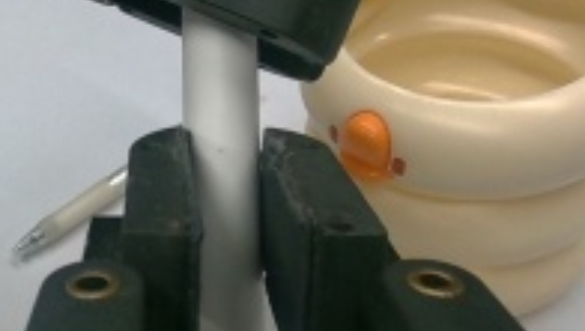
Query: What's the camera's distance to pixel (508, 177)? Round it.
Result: 19 centimetres.
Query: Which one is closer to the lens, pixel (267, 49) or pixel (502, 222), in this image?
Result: Pixel (267, 49).
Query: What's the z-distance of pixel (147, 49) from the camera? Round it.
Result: 39 centimetres.
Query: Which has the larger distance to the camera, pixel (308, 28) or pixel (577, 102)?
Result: Pixel (577, 102).
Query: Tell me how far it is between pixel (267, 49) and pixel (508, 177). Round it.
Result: 11 centimetres.
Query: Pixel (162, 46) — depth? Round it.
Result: 39 centimetres.
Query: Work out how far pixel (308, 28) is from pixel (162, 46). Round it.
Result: 31 centimetres.
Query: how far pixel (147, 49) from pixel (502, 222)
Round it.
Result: 25 centimetres.
